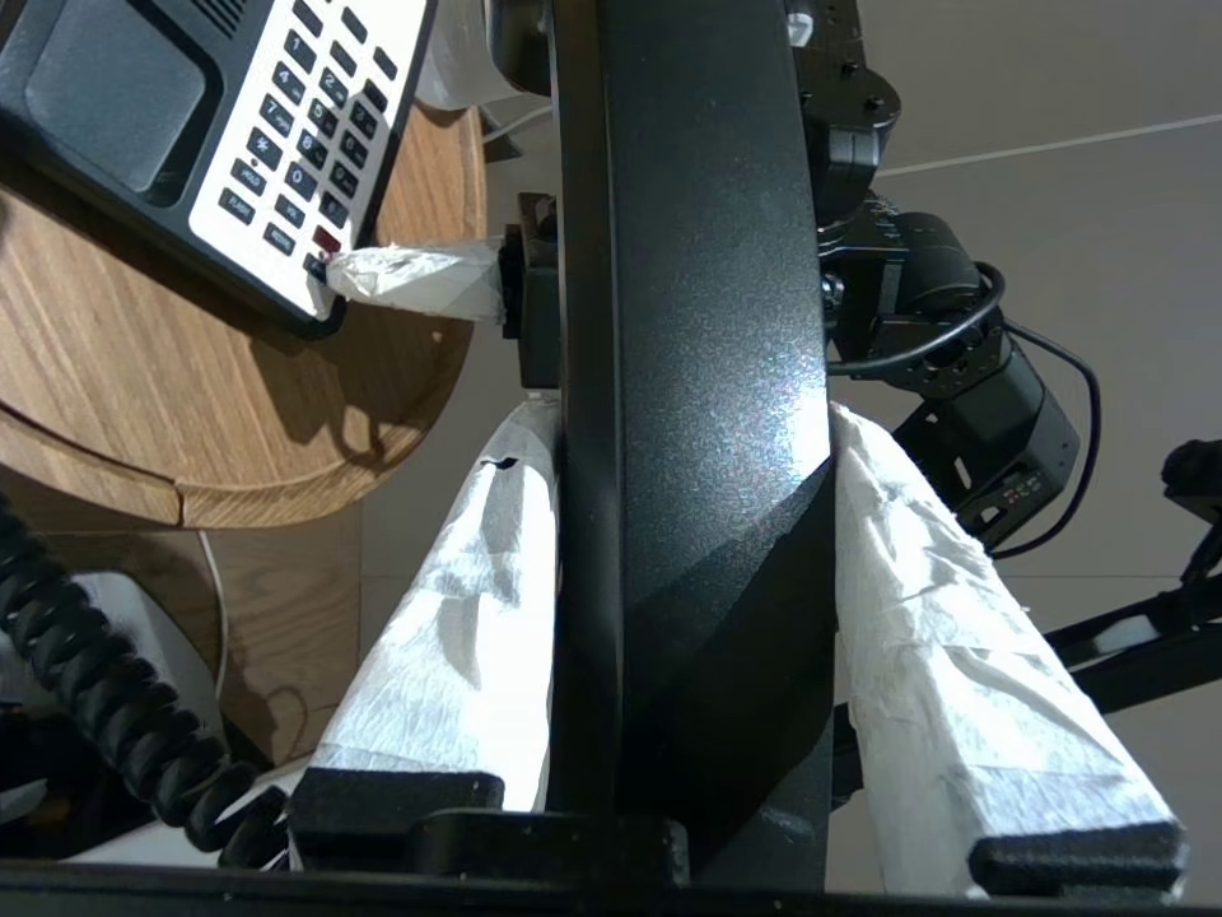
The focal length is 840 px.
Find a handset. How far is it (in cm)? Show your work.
Location: (688, 255)
Opposite edges: (565, 444), (828, 445)
Size in the image = √((828 − 565)² + (445 − 444)²) = 263 px
Physical size ≈ 3.1 cm
Distance = focal length × physical size / size in the image = 840 × 3.1 / 263 = 9.9 cm
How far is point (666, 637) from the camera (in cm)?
9.3
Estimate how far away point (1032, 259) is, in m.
0.909
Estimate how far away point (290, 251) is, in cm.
33.8
